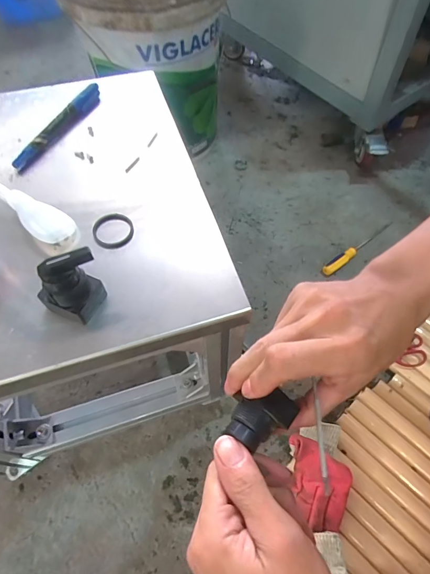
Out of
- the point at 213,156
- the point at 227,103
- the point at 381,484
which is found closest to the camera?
the point at 381,484

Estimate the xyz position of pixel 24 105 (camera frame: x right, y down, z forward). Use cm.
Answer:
(-20.2, -19.3, 41.1)

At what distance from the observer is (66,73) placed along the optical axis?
3.513 ft

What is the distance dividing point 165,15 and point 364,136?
1.589 ft

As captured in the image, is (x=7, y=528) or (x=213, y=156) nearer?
(x=7, y=528)

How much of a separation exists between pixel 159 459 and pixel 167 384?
0.164 meters

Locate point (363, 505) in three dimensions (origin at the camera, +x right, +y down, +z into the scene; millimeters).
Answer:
(208, 306, 463)

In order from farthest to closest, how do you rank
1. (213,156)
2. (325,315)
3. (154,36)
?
1. (213,156)
2. (154,36)
3. (325,315)

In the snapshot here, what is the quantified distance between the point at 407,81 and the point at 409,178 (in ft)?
0.713

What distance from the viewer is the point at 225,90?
103.5 cm

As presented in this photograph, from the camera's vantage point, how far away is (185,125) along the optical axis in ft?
2.673

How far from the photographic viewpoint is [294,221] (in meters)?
0.801

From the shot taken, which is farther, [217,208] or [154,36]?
[217,208]

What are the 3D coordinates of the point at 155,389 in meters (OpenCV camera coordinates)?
(-0.077, 0.135, 0.462)

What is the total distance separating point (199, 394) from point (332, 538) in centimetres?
23.8

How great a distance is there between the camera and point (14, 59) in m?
1.100

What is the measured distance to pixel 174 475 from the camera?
0.532 m

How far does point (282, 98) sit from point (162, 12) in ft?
1.667

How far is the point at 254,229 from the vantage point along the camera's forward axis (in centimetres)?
78.8

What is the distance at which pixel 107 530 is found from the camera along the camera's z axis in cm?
49.6

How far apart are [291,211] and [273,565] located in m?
0.741

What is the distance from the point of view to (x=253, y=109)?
3.306ft

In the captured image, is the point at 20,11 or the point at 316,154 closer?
the point at 316,154
